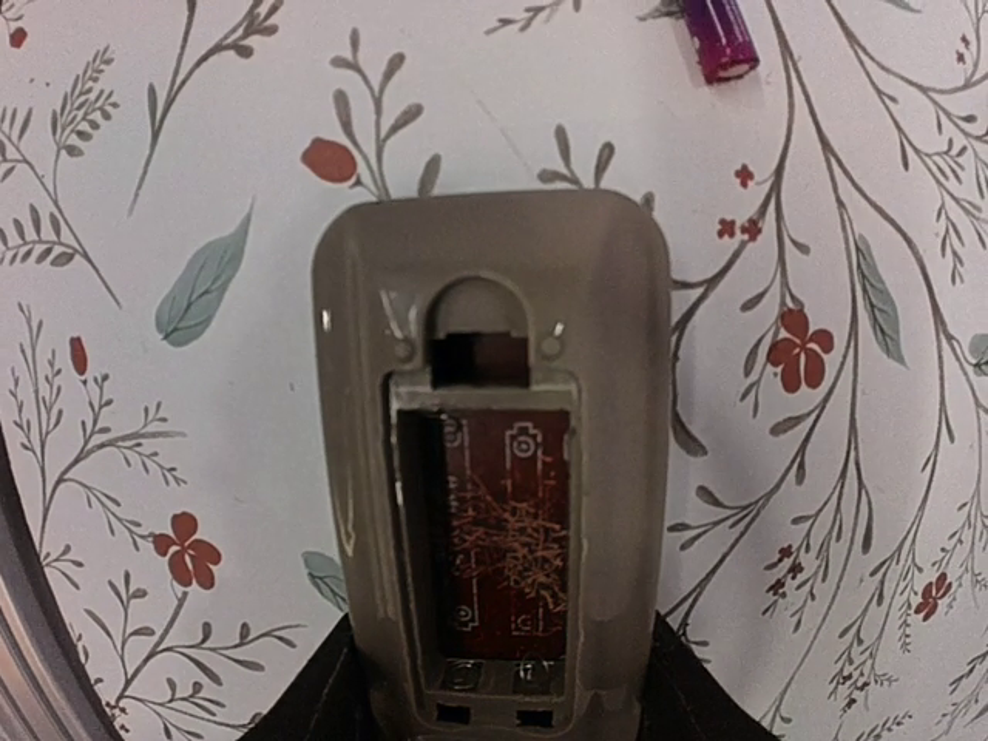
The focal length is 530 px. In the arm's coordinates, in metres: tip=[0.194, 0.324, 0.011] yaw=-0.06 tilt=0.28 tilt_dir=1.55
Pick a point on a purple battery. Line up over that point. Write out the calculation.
Purple battery: at (718, 30)
Where the gripper would land: (503, 636)
Gap right in the picture ≈ 0.039 m
Gap up in the picture ≈ 0.111 m
Picture right, in the arm's axes = (cos(yaw), sin(yaw)) = (cos(-0.06), sin(-0.06)) = (0.998, -0.060)
Picture up, in the arm's axes = (-sin(yaw), cos(yaw)) = (0.060, 0.998)
Move = gap right × picture right + gap up × picture up = 0.039 × (0.998, -0.060) + 0.111 × (0.060, 0.998) = (0.046, 0.108) m
Goal = tip + move = (0.194, 0.324) + (0.046, 0.108) = (0.240, 0.432) m
Distance to move = √(0.046² + 0.108²) = 0.117 m
Lined up already (within 0.02 m)? 0.117 ≥ 0.02, so no
